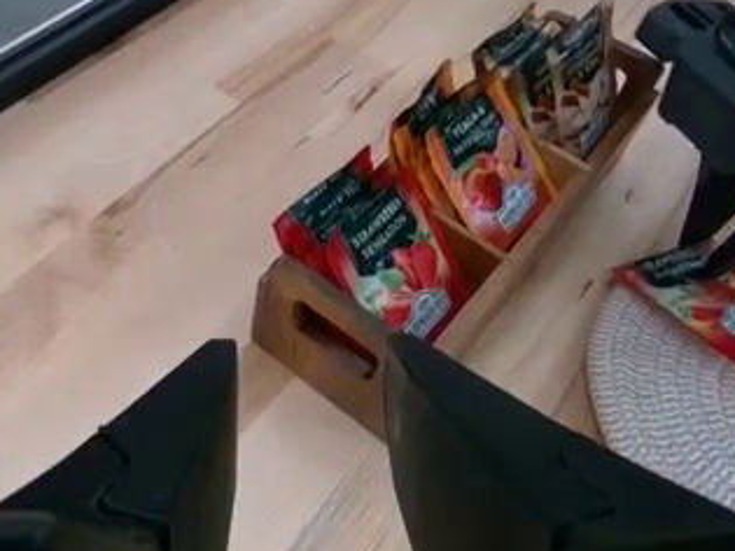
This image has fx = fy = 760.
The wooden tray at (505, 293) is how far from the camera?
356 millimetres
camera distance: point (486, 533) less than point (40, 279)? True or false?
true
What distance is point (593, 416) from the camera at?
356 millimetres
